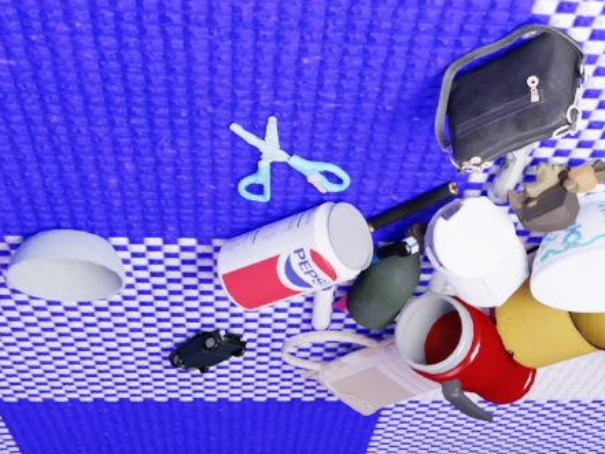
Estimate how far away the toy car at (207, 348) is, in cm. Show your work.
Edges: (172, 366), (239, 335)
Actual span ≈ 8.2 cm
Span in pixels = √((239 - 172)² + (366 - 335)²) = 74 px
Focal length ≈ 1260 px
Distance from the camera = focal length × actual span / span in pixels = 1260 × 8.2 / 74 = 139.6 cm
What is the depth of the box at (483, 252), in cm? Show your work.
Edges: (480, 196), (480, 309)
Actual span ≈ 9.9 cm
Span in pixels = 309 - 196 = 113 px
Distance from the camera = focal length × actual span / span in pixels = 1260 × 9.9 / 113 = 110.4 cm
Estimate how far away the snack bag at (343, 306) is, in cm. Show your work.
Edges: (334, 298), (492, 313)
Actual span ≈ 16.7 cm
Span in pixels = √((492 - 334)² + (313 - 298)²) = 159 px
Distance from the camera = focal length × actual span / span in pixels = 1260 × 16.7 / 159 = 132.3 cm
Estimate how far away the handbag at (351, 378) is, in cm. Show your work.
Edges: (282, 348), (440, 388)
Actual span ≈ 18.0 cm
Span in pixels = √((440 - 282)² + (388 - 348)²) = 163 px
Distance from the camera = focal length × actual span / span in pixels = 1260 × 18.0 / 163 = 139.1 cm
